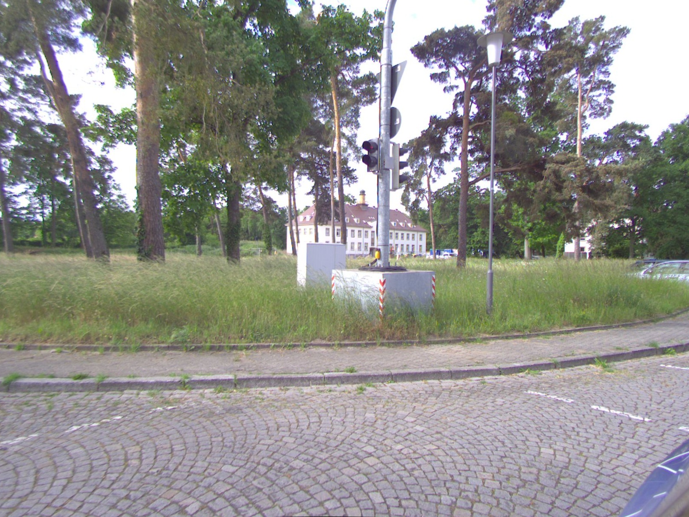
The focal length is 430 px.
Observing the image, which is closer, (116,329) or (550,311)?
(116,329)

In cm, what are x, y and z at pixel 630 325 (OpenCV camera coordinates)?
(595, 135, 918)

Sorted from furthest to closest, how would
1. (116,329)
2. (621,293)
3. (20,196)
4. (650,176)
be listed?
(20,196) → (650,176) → (621,293) → (116,329)

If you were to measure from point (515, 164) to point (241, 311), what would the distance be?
17897 millimetres

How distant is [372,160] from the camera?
7923 mm

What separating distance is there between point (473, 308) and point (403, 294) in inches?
66.2

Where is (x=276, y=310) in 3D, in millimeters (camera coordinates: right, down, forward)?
(-1174, 866, 7333)

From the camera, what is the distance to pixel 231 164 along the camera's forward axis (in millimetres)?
10033

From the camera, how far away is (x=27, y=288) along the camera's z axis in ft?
23.1

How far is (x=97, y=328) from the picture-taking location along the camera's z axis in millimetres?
6366

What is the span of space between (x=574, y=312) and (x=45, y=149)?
4741cm

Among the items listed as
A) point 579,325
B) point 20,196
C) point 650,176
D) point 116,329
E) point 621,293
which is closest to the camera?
point 116,329

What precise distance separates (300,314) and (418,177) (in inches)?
2779

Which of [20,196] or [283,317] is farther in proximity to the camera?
[20,196]

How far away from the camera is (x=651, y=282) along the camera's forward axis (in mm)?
11858

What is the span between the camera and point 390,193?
8.21 m

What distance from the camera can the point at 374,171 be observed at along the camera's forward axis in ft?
26.3

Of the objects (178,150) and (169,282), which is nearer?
(169,282)

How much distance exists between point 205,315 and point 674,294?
12.8 m

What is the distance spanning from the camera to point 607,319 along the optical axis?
30.3ft

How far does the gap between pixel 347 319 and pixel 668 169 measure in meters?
75.7

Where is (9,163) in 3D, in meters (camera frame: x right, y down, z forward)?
(-32.95, -8.99, 40.62)

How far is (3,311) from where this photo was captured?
6774 millimetres
